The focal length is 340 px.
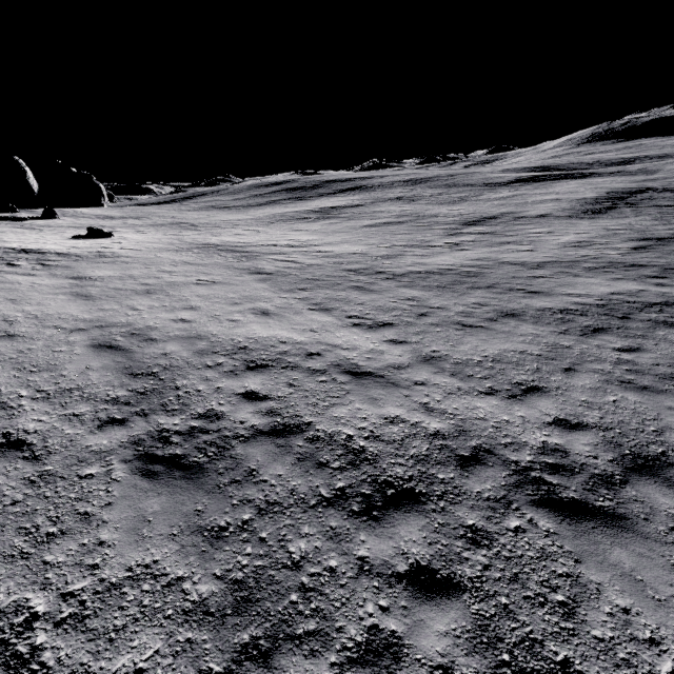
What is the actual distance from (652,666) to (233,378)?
6.83 m

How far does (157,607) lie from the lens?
3479 millimetres

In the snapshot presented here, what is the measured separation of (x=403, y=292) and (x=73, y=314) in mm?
10310

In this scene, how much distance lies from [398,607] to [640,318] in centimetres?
1088

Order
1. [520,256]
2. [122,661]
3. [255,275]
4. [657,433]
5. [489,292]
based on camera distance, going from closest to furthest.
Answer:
[122,661] < [657,433] < [489,292] < [255,275] < [520,256]

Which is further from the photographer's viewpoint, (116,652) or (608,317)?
(608,317)

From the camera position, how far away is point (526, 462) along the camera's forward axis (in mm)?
5367

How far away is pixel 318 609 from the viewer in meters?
3.55

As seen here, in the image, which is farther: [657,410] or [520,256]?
[520,256]

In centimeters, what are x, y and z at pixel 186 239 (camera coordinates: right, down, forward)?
(-1090, -707, 2447)

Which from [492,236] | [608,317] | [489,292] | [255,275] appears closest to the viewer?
[608,317]

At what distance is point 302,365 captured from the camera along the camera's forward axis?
7.66 meters

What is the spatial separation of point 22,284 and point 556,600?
50.7 ft

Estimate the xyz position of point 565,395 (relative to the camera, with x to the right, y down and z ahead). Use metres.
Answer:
(4.67, 1.20, 6.90)

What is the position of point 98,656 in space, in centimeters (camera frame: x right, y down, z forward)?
(-220, 295, 311)

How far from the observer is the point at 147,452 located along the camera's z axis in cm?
520

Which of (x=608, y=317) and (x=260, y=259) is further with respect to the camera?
(x=260, y=259)

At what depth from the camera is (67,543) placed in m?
3.94

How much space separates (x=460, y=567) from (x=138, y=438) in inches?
197

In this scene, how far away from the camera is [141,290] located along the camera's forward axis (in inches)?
455

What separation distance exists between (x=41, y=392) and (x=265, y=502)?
4.90 meters

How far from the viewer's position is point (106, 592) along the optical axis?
3551 millimetres

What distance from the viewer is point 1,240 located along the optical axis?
791 inches
